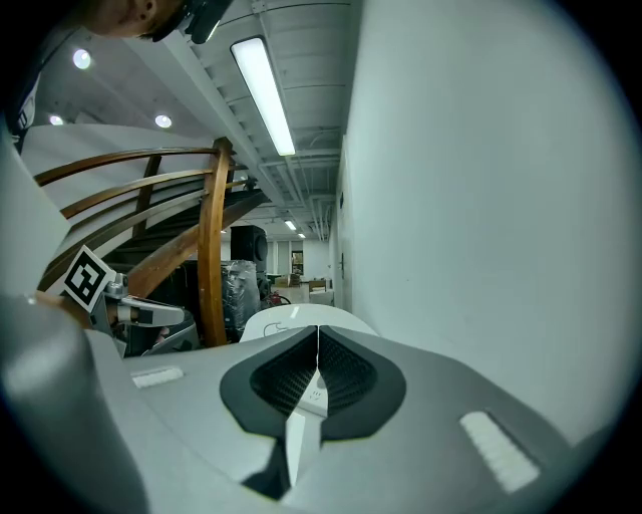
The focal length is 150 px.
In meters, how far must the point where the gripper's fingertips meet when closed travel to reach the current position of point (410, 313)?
0.35

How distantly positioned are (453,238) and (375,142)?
51.5cm

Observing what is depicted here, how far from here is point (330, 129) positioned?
4.742ft

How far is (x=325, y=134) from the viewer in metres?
1.52

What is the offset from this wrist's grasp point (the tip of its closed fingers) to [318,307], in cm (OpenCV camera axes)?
(0.6, 29.3, 82.3)

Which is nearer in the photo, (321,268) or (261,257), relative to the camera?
(261,257)

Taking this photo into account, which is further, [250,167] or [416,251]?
[250,167]

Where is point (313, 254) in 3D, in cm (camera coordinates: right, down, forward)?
(-15.4, 4.2, 445.6)

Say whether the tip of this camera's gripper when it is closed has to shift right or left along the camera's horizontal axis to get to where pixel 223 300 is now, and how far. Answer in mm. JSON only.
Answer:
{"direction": "left", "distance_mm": 1057}

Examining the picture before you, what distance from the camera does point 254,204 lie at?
2.23m

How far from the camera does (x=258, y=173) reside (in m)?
1.95

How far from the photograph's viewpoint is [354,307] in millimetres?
1071

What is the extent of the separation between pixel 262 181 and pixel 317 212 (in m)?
1.48

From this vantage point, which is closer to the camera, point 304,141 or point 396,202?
point 396,202

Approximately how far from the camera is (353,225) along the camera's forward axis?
1069mm

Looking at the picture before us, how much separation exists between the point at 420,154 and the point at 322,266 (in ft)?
13.71

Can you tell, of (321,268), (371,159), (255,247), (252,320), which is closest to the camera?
(371,159)

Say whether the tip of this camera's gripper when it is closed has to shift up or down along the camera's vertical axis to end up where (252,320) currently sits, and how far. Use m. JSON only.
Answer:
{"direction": "down", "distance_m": 0.305}

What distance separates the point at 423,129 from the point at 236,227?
280.5cm

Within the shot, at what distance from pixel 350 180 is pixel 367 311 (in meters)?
0.92

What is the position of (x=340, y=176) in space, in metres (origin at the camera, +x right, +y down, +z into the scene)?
(0.256, -0.898, 1.655)

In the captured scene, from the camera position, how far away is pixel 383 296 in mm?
529

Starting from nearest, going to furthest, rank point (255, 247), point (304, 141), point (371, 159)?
point (371, 159) < point (304, 141) < point (255, 247)

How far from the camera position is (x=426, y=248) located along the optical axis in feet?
0.93

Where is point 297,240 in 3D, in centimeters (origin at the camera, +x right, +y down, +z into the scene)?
(-63.5, -37.7, 449.4)

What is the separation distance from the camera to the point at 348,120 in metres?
0.94

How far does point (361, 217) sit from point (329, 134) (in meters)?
1.39
